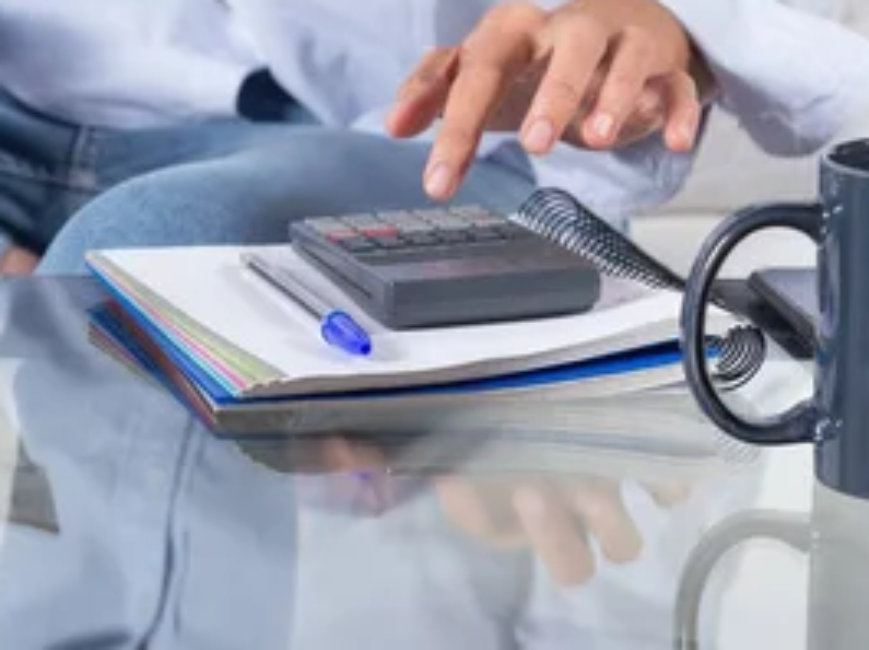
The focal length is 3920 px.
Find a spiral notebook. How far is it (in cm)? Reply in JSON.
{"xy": [490, 362], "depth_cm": 127.7}
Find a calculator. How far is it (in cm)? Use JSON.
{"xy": [447, 267], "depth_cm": 131.8}
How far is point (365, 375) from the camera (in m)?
1.263
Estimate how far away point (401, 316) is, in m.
1.305
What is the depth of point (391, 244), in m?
1.340
